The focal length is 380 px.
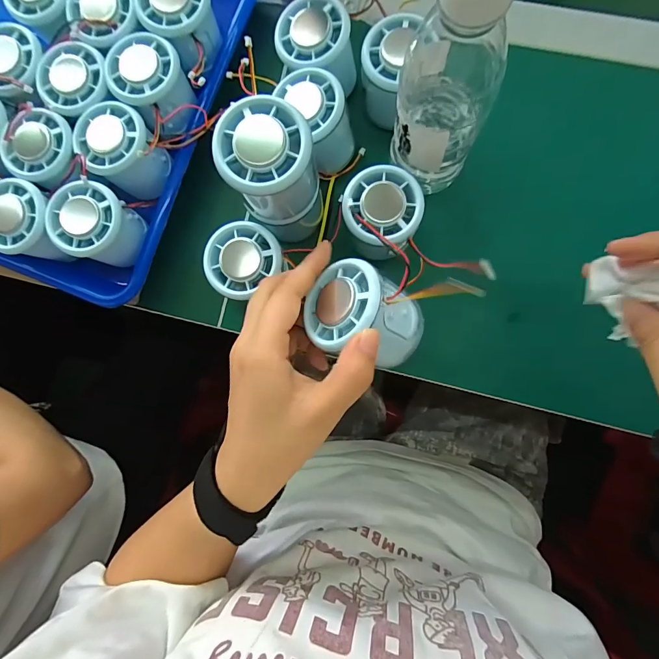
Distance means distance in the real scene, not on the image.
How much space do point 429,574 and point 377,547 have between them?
1.81 inches

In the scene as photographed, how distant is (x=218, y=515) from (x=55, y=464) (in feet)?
0.717

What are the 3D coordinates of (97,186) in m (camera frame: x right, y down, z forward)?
(-0.173, -0.106, 0.283)

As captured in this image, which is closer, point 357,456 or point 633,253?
point 633,253

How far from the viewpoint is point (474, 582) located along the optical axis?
0.946 ft

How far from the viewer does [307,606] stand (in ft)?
0.787

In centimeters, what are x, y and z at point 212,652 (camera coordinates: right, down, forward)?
(-6.5, 18.0, 21.2)

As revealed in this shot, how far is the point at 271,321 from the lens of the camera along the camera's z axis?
21.3 cm

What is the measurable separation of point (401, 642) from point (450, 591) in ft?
0.211

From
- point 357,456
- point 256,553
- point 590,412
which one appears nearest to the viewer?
point 590,412

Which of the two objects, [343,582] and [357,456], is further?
[357,456]

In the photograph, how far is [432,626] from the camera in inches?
9.41

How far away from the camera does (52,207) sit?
0.921ft

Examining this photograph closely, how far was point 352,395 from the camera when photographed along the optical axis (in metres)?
0.203

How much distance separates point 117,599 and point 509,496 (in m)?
0.392

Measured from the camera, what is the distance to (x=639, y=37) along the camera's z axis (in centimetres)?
33.8

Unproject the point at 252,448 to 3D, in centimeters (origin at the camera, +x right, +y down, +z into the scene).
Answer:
(-4.4, 6.8, 21.9)

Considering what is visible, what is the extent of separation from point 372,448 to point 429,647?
24.9 cm

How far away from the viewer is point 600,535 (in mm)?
840

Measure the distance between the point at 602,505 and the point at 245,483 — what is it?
0.957 m

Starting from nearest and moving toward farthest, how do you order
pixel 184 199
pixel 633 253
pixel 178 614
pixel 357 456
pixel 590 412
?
pixel 633 253 → pixel 178 614 → pixel 590 412 → pixel 184 199 → pixel 357 456

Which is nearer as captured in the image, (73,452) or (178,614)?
(178,614)

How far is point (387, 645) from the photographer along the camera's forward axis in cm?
22.2
